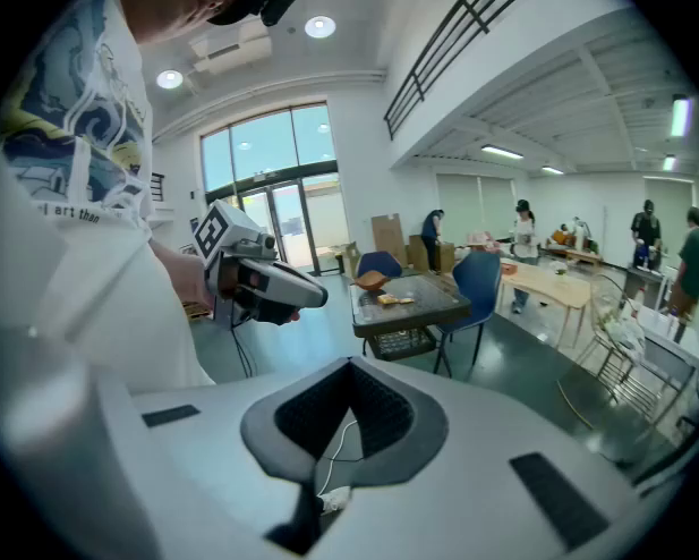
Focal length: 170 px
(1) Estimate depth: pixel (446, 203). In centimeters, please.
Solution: 399.9 centimeters
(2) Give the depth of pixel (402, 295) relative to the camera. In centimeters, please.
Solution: 101.6 centimeters
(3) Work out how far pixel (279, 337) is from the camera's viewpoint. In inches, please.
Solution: 85.3 inches
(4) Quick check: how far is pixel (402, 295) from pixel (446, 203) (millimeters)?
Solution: 4338 millimeters
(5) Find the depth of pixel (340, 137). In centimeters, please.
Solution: 340.2 centimeters
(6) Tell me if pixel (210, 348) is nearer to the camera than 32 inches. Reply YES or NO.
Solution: NO
